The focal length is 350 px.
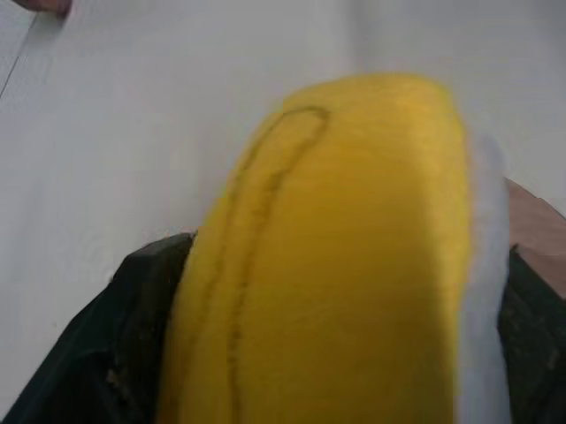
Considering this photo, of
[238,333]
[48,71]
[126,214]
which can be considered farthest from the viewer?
[48,71]

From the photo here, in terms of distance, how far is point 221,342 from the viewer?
6.2cm

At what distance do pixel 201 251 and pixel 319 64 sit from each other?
0.12 metres

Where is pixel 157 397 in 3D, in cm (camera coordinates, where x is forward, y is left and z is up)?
(6.6, 2.4, -3.5)

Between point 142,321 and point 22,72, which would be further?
point 22,72

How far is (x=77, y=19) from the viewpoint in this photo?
20.2cm

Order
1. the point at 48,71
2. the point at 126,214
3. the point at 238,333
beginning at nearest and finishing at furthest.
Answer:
the point at 238,333
the point at 126,214
the point at 48,71

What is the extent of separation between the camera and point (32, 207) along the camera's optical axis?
15.1 centimetres

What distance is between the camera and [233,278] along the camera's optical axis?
65 millimetres

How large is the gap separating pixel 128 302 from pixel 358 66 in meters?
0.13

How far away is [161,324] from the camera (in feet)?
0.22

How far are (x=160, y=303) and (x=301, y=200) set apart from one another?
34 millimetres

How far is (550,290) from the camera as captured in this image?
0.07m

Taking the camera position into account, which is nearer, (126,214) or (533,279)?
(533,279)

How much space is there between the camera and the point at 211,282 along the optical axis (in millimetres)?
67

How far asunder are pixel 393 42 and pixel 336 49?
0.99 inches

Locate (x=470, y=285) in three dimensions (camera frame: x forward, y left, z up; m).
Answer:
(0.069, -0.037, -0.014)

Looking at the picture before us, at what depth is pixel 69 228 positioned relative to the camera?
0.469ft

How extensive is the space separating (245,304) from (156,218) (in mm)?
88

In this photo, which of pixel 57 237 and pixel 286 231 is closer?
pixel 286 231

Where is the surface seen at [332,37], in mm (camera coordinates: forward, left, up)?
(162, -23, 83)

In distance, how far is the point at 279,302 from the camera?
0.195 ft
